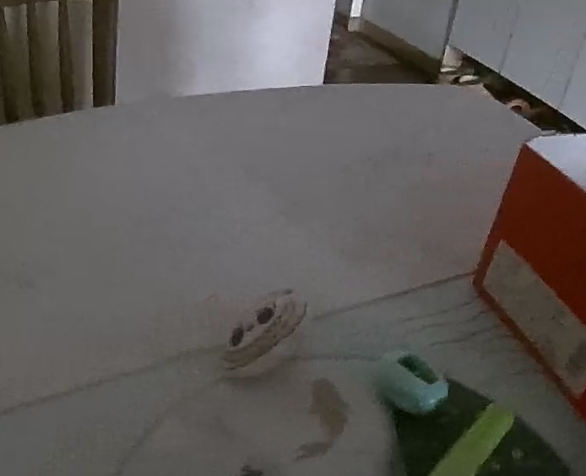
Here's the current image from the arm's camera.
Depth to the surface at <40, 274>, please.

34.4 centimeters

From this vantage point, how far off is the surface at <229, 217>?

40.6 centimeters

Of the two, the surface at <352, 452> and the surface at <475, 77>, which is closest to the camera?

the surface at <352, 452>

Could you check if the surface at <543, 121> is closer to the camera than 100 centimeters? Answer yes or no.

no

